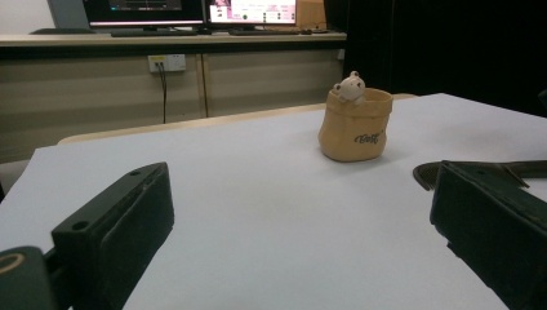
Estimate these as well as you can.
the point at <235, 57> observed depth: 150cm
the pot camera range: 33cm
the point at <256, 251> camera distance: 22cm
